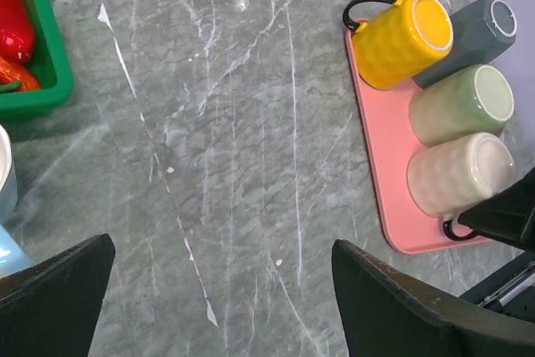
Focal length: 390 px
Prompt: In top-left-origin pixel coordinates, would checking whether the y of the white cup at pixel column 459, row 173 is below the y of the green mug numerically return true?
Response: no

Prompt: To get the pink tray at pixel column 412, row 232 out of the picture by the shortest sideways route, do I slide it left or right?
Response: right

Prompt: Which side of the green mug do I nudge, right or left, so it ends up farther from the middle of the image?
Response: left

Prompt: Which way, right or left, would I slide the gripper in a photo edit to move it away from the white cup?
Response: left

